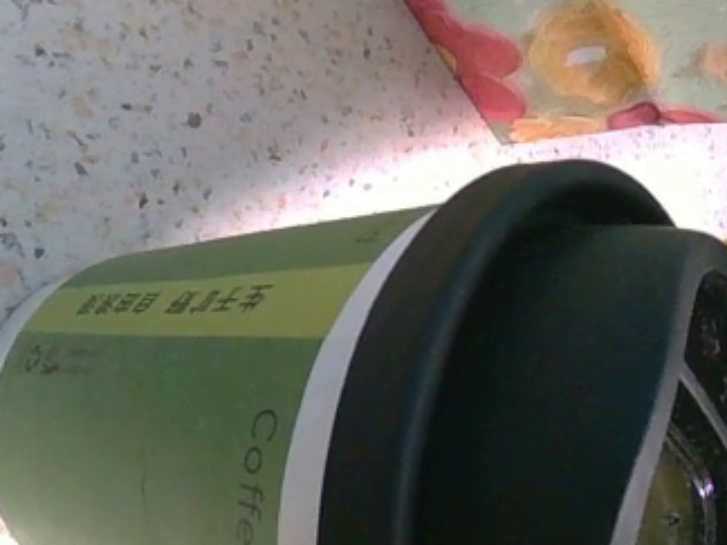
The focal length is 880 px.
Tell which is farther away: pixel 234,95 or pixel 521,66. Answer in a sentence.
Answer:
Seen from the camera, of pixel 234,95 and pixel 521,66 the further one is pixel 521,66.
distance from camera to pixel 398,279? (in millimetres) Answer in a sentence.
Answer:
The camera's distance to pixel 398,279 comes out to 90 millimetres.
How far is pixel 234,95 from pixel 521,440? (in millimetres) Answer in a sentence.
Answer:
As the crow flies, pixel 234,95 to pixel 521,440 is 146 millimetres.
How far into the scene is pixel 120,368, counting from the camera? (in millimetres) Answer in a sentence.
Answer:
The camera's distance to pixel 120,368 comes out to 122 millimetres.
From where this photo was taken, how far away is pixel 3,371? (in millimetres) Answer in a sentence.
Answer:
From where the picture was taken, pixel 3,371 is about 151 millimetres away.
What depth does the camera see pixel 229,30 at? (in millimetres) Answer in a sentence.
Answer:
The camera sees pixel 229,30 at a depth of 206 millimetres.
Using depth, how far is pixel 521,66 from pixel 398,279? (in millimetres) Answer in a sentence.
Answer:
The distance from pixel 521,66 to pixel 398,279 is 176 millimetres.
